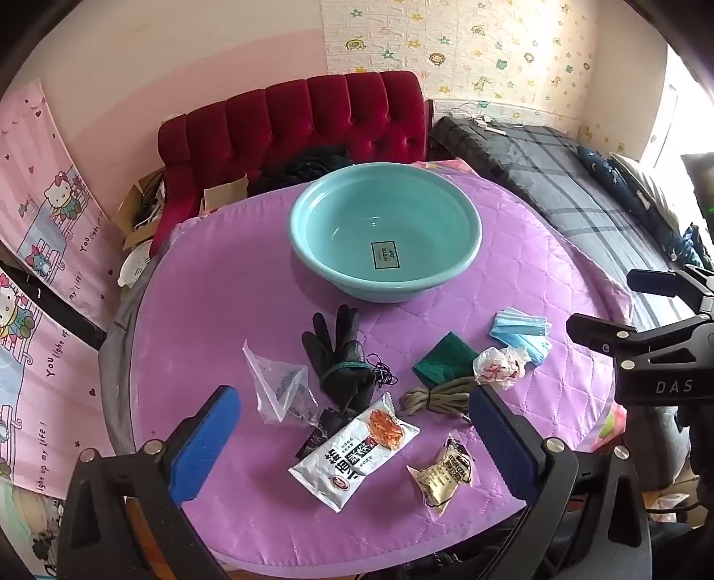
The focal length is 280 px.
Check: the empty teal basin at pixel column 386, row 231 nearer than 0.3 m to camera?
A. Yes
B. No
B. No

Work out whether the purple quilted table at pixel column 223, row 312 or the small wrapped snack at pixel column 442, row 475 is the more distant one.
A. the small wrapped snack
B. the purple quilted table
B. the purple quilted table

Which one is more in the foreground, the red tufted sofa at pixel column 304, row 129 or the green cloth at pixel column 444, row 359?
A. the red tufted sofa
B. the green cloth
B. the green cloth

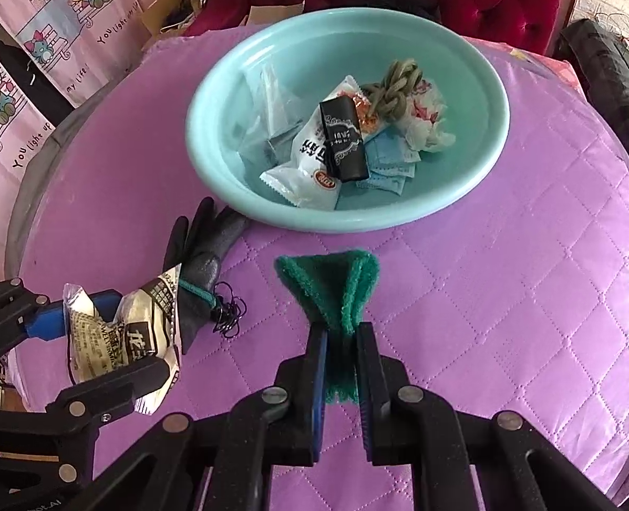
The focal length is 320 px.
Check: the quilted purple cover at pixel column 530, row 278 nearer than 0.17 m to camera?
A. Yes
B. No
B. No

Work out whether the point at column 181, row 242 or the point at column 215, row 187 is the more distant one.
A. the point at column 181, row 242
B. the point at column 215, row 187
A. the point at column 181, row 242

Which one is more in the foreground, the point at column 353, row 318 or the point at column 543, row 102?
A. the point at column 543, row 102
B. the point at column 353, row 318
B. the point at column 353, row 318

